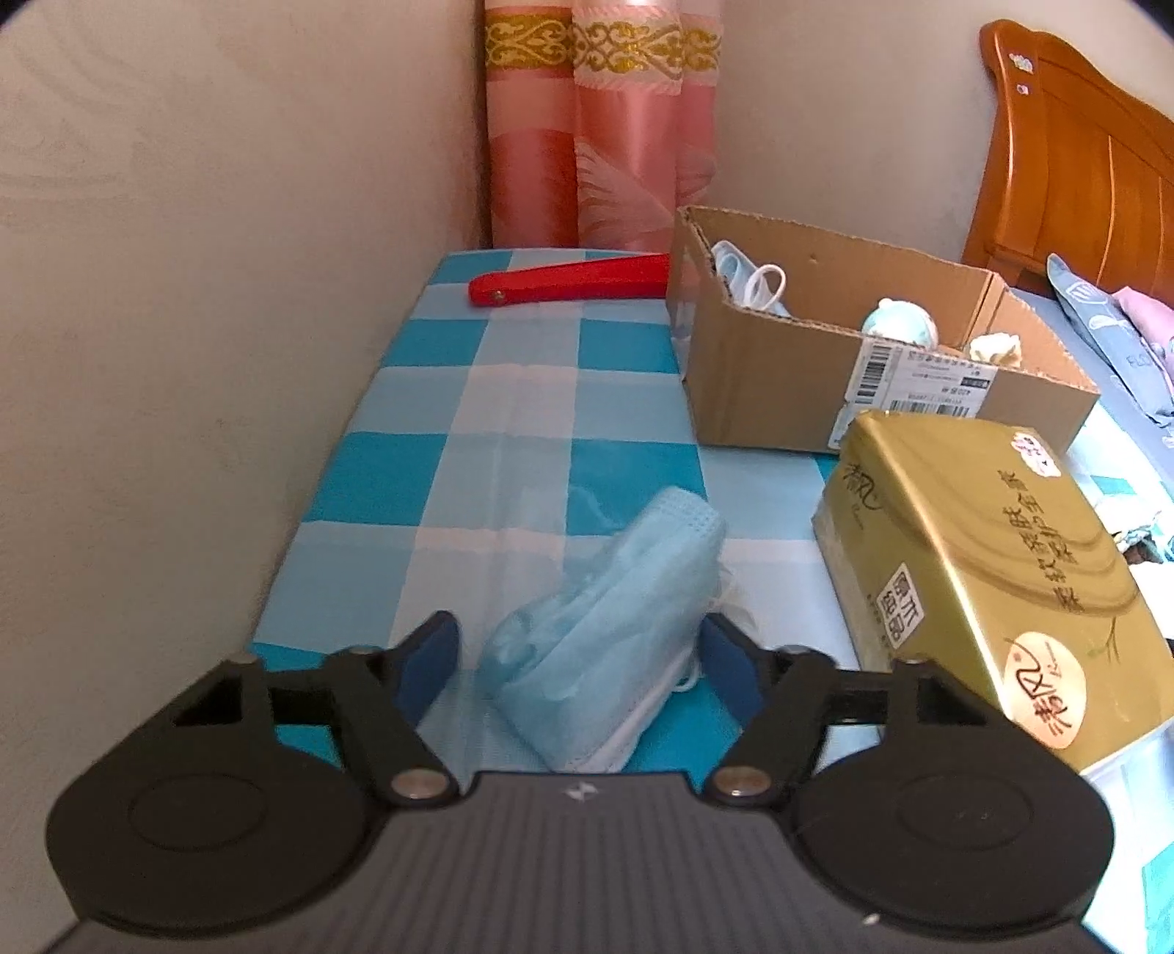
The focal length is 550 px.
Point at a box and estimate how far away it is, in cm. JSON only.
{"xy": [771, 382], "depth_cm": 20.5}
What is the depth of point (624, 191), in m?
0.42
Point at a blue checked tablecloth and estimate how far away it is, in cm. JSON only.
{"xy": [514, 441], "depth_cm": 23.7}
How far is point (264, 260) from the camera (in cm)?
16.0
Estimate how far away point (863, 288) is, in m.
0.29
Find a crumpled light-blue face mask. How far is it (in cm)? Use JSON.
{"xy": [610, 624], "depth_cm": 13.1}
